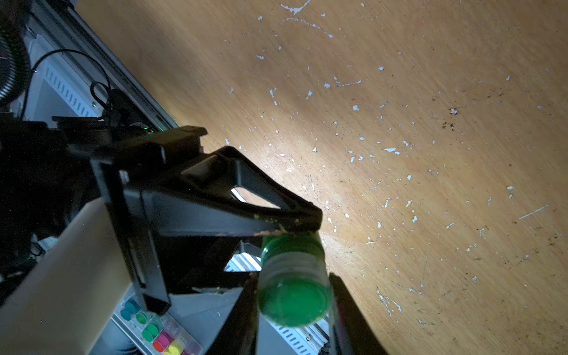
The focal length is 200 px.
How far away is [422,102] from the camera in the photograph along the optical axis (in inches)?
9.90

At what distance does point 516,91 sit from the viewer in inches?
8.88

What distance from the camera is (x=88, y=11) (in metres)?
0.346

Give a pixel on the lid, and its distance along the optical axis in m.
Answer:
(295, 304), 0.077 m

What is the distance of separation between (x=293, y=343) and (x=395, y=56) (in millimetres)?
512

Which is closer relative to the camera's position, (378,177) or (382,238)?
(378,177)

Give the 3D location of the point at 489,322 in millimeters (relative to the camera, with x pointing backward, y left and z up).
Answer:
(-302, -308, -209)

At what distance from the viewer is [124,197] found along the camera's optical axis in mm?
90

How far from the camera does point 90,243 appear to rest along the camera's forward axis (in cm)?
8.9

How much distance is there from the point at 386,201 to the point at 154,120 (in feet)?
1.361

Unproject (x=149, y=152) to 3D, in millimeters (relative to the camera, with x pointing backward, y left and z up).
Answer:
(-100, 70, 11)

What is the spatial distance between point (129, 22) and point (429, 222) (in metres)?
0.559

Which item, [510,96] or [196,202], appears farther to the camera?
[510,96]

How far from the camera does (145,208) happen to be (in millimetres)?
89

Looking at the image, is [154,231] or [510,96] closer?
[154,231]

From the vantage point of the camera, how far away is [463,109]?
0.796ft

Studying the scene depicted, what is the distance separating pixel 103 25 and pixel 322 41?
38.4 cm

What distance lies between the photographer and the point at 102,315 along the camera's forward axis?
3.59 inches
